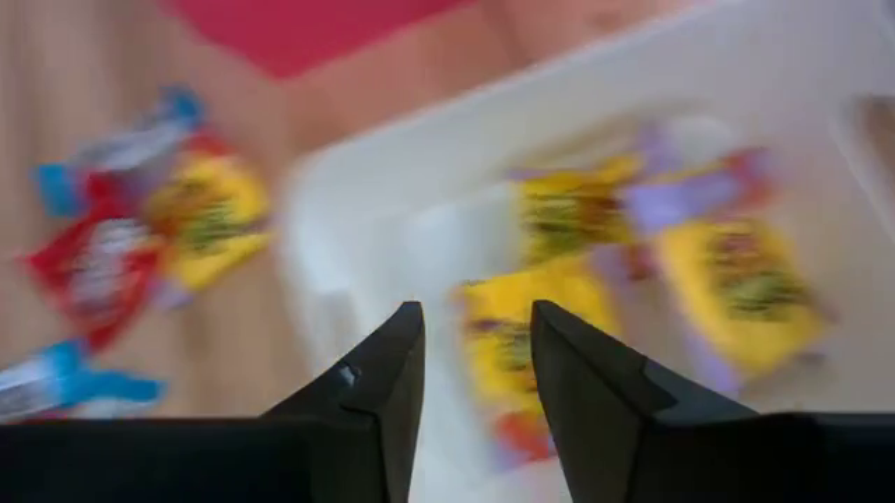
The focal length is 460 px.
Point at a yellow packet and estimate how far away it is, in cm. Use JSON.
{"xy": [206, 210], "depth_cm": 22.4}
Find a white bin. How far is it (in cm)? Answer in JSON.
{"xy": [399, 215], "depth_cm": 21.9}
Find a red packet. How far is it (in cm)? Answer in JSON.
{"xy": [91, 270], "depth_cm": 22.8}
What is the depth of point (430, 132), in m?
0.152
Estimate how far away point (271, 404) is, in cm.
22.1
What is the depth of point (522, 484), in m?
0.194
